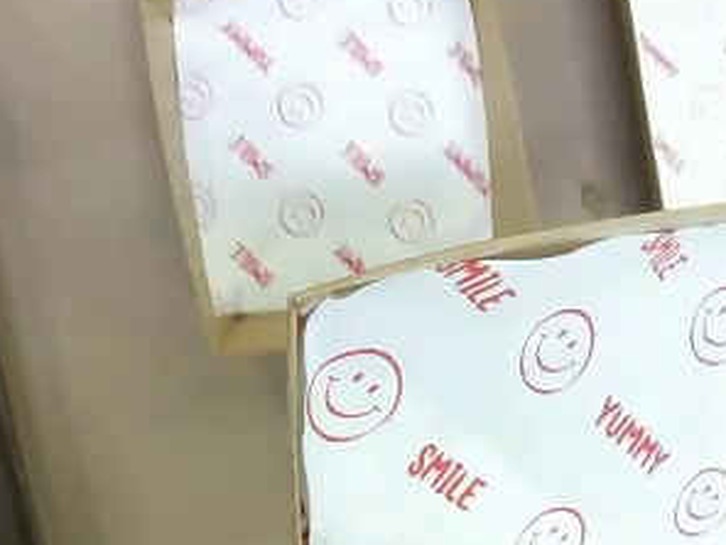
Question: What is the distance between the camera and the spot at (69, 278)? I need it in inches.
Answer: About 13.8 in from the camera.

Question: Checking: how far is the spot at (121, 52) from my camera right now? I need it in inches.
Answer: Approximately 13.6 in.

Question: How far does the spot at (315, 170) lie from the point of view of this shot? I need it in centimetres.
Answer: 35.6 cm or so.

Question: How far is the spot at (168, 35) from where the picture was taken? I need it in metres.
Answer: 0.345 m or so.

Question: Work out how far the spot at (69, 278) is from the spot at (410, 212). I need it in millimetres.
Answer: My estimate is 142 mm.

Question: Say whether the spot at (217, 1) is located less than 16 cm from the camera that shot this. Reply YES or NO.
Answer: NO

